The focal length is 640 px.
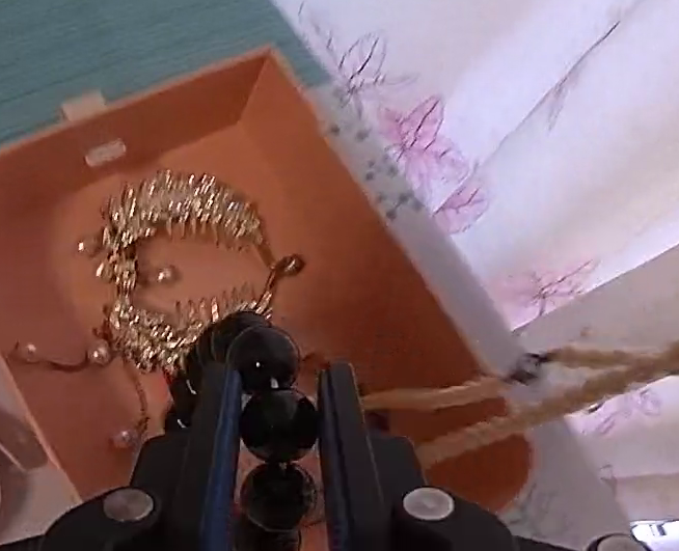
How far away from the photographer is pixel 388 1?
1.288ft

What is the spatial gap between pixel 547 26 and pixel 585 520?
0.900 ft

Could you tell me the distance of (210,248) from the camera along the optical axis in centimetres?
23.4

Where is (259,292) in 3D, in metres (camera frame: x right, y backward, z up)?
(-0.030, -0.234, -0.006)

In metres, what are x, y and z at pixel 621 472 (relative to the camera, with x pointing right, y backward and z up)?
(0.165, -0.336, -0.118)

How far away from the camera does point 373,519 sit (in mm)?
83

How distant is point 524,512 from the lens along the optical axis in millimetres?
248

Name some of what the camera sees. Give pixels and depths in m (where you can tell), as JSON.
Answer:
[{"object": "black bead strand", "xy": [268, 449]}, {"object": "gold spiked chain", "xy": [174, 272]}, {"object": "pink box", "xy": [403, 272], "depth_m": 0.216}, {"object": "tan twisted cord", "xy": [575, 397]}]

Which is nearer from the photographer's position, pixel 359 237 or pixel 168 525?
pixel 168 525

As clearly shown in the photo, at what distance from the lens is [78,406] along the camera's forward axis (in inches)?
7.71

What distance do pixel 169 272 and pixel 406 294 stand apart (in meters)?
0.08

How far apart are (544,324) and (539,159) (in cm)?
8.9

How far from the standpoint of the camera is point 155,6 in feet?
0.88

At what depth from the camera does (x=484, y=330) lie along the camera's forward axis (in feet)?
0.89

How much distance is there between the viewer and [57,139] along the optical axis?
0.18 m

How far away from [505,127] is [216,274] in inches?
10.51

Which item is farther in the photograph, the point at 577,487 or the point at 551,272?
the point at 551,272

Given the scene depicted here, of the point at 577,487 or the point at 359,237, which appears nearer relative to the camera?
the point at 359,237
